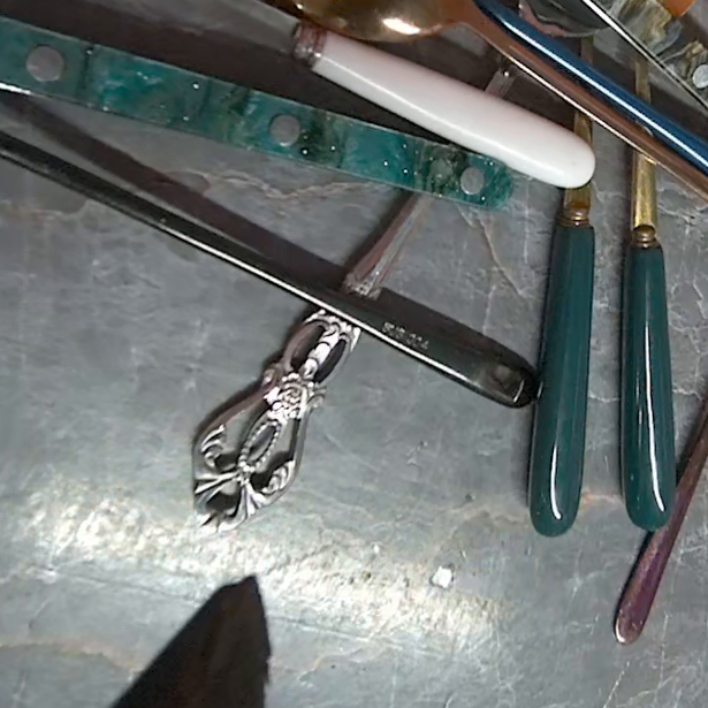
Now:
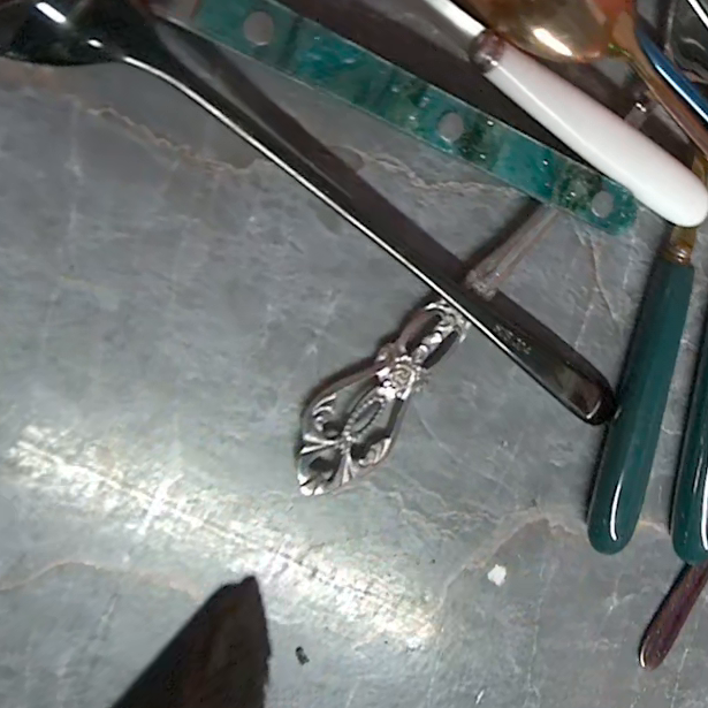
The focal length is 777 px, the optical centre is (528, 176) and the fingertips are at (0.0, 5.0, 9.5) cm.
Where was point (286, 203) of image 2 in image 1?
[130, 239]
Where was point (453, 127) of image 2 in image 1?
[287, 130]
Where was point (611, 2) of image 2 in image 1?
out of view
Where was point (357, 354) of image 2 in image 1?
[241, 380]
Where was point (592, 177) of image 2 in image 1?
[455, 155]
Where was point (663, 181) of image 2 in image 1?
[538, 146]
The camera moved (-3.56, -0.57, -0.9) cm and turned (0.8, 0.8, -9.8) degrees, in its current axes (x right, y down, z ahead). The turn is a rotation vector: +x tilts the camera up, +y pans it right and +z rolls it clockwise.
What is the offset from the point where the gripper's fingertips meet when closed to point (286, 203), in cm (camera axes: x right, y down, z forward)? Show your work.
Same point in image 1: (130, 239)
Lens distortion: small
Corrected for the turn = (130, 239) rotated by (-0.8, -0.8, 9.8) degrees = (110, 180)
Disparity in x = 110 − 286 = -176 px
Pixels from centre = 110 − 528 = -418 px
Depth = (focal length × move right − pixels from centre × move ahead) ÷ disparity = (777 × (-3.56) − (-418) × (-0.9)) ÷ (-176) = (-2766.12 − 376.2) ÷ (-176) = -3142.32 ÷ (-176) = 17.9 cm
Right of the camera = (x − centre x) × depth ÷ focal length = (286 − 528) × 17.9 ÷ 777 = -5.6 cm
Down from the camera = (y − centre y) × depth ÷ focal length = (203 − 176) × 17.9 ÷ 777 = 0.6 cm
Offset = (right, down, depth) − fingertips = (-5.6, 0.6, 17.9) − (0.0, 5.0, 9.5) = (-5.6, -4.4, 8.4) cm
Would the fingertips close on that exact spot? no
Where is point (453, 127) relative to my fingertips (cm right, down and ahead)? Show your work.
Same point in image 1: (287, 130)
Lens distortion: small
Corrected for the turn = (287, 130) rotated by (-0.8, -0.8, 9.8) degrees = (286, 99)
Disparity in x = 286 − 453 = -167 px
Pixels from centre = 286 − 528 = -242 px
Depth = (focal length × move right − pixels from centre × move ahead) ÷ disparity = (777 × (-3.56) − (-242) × (-0.9)) ÷ (-167) = (-2766.12 − 217.8) ÷ (-167) = -2983.92 ÷ (-167) = 17.9 cm
Right of the camera = (x − centre x) × depth ÷ focal length = (453 − 528) × 17.9 ÷ 777 = -1.7 cm
Down from the camera = (y − centre y) × depth ÷ focal length = (127 − 176) × 17.9 ÷ 777 = -1.1 cm
Offset = (right, down, depth) − fingertips = (-1.7, -1.1, 17.9) − (0.0, 5.0, 9.5) = (-1.7, -6.1, 8.4) cm
Would the fingertips close on that exact spot? no
